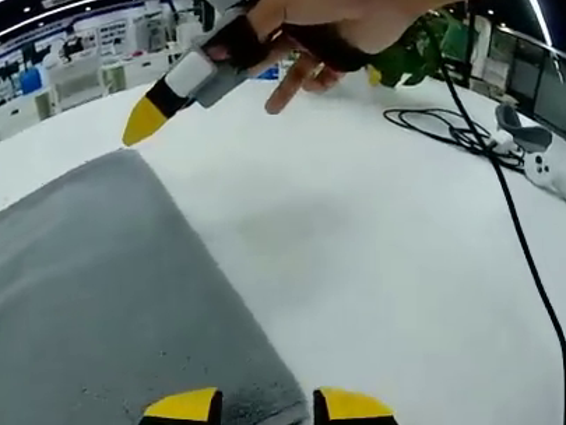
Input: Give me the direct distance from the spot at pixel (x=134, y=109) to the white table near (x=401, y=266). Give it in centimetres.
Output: 23.0cm
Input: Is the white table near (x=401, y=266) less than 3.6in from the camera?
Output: No
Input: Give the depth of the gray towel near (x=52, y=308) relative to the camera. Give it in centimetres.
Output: 16.1cm
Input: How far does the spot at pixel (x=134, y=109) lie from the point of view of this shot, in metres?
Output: 0.188m
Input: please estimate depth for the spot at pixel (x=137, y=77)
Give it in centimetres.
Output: 216.6cm
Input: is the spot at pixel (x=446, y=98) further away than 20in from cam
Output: Yes
